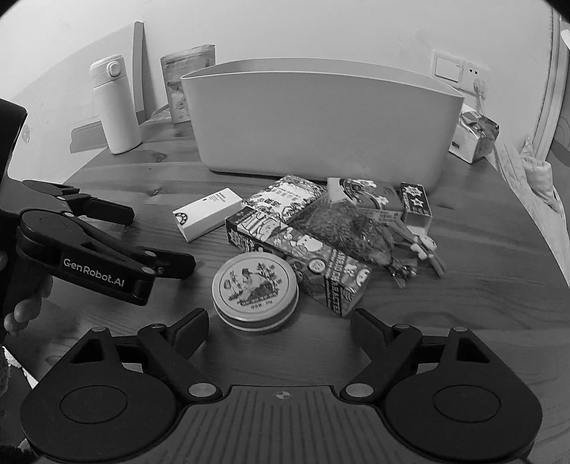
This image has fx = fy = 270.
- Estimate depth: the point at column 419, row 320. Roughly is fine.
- 16 cm
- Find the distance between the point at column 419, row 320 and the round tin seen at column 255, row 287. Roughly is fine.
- 11 cm
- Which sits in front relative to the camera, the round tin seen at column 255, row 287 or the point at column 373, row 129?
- The round tin seen at column 255, row 287
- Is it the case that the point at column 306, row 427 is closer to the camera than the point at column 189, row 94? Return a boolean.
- True
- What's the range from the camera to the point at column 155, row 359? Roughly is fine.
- 7 cm
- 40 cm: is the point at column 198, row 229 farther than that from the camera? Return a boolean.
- False
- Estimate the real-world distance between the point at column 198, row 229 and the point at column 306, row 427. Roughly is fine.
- 20 cm
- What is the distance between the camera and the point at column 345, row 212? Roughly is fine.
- 19 cm
